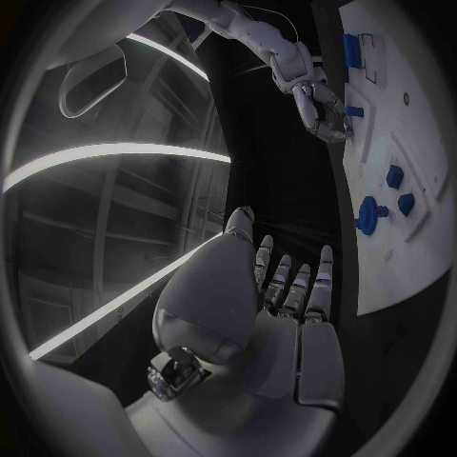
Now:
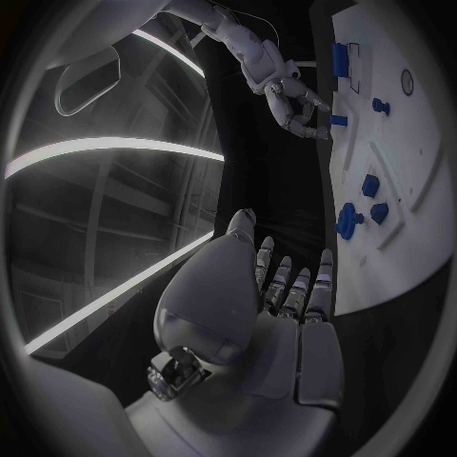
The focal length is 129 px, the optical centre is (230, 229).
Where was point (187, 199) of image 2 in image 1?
[194, 202]
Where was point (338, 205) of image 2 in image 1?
[355, 199]
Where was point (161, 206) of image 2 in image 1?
[168, 209]
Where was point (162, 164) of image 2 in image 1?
[168, 168]
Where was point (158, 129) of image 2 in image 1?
[163, 133]
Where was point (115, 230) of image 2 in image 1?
[123, 236]
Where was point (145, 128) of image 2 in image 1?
[150, 133]
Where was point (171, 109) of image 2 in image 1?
[175, 113]
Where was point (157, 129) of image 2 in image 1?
[162, 134]
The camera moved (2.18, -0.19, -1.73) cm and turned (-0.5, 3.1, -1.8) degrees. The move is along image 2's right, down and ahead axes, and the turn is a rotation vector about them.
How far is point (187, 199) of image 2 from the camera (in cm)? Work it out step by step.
Match in image 1: (194, 202)
Lens distortion: too large to triangulate
Depth: about 219.6 cm
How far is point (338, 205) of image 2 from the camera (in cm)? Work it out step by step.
Match in image 1: (355, 199)
Lens distortion: too large to triangulate
Depth: about 25.5 cm
